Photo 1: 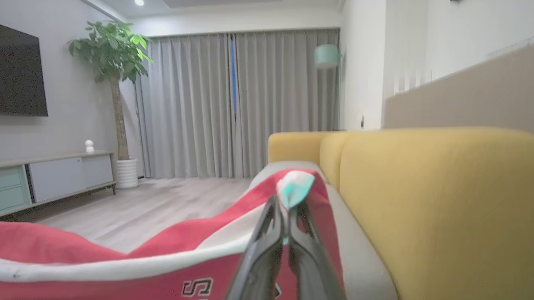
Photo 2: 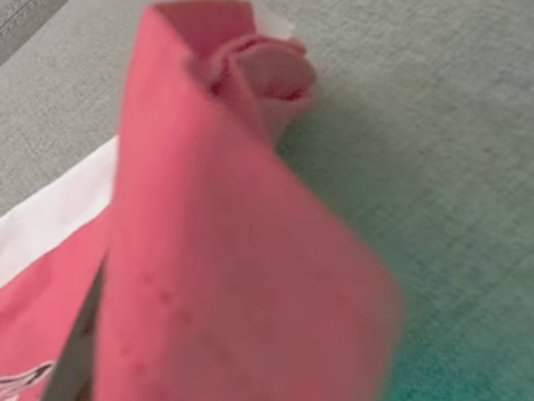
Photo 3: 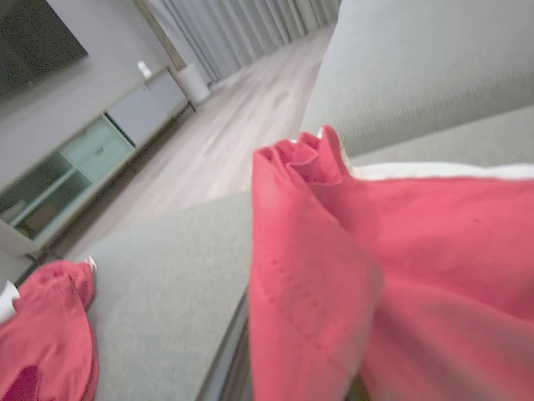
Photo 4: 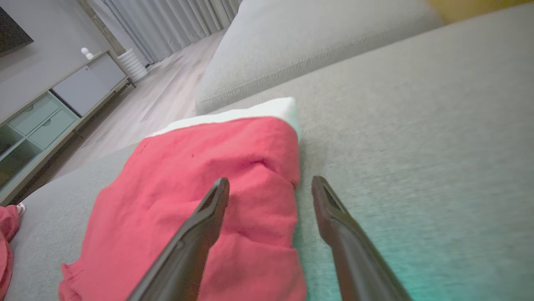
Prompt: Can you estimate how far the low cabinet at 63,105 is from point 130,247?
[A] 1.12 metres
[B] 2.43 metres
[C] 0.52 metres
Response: B

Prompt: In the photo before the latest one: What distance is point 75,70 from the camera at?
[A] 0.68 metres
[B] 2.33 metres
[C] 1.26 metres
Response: B

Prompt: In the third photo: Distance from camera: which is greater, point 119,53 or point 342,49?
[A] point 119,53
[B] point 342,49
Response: A

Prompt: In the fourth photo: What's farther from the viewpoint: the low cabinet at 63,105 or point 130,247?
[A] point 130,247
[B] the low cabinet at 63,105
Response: B

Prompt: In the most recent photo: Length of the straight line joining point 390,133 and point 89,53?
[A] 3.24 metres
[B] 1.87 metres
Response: A

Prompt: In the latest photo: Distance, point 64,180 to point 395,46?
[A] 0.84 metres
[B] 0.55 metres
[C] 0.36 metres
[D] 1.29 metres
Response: B

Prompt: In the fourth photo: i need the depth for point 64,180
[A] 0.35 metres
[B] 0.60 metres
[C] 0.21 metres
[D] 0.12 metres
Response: A

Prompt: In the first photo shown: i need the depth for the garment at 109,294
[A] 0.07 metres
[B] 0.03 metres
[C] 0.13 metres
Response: C

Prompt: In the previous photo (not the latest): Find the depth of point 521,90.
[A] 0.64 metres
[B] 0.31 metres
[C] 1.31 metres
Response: B

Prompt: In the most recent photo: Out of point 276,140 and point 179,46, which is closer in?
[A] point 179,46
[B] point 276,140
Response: B

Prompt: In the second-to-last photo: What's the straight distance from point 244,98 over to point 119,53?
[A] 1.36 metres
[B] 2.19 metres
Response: A

